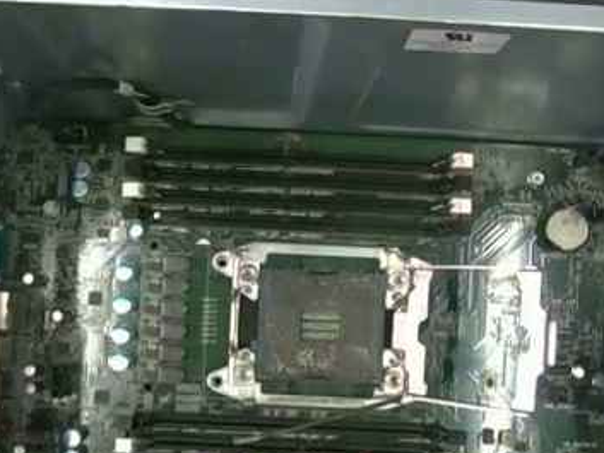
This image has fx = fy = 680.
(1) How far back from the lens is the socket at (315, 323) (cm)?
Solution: 31.6 cm.
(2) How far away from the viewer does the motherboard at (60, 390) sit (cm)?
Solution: 30.6 cm.
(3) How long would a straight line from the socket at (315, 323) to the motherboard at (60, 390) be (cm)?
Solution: 12.4 cm.
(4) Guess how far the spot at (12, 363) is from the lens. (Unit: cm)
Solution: 30.6 cm.
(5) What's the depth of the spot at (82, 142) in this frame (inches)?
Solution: 12.7 in.
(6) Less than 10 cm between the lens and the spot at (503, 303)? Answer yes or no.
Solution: No.
